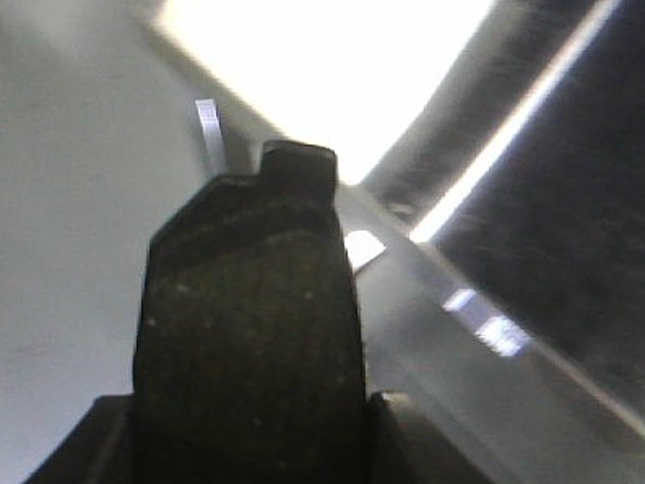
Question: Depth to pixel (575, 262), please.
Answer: Pixel (575, 262) lies at roughly 38.0 cm from the camera.

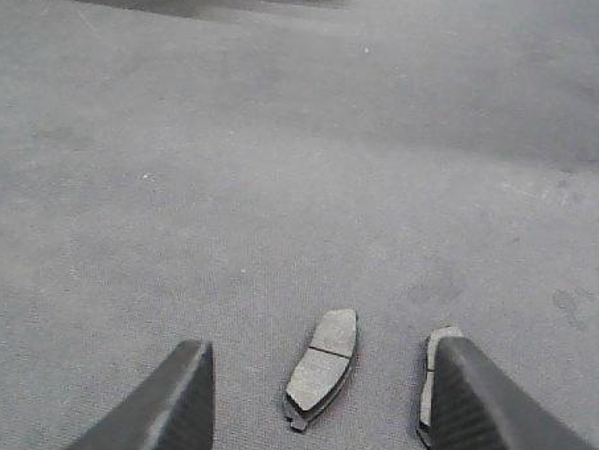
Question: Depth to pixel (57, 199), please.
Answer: Pixel (57, 199) lies at roughly 64.8 cm from the camera.

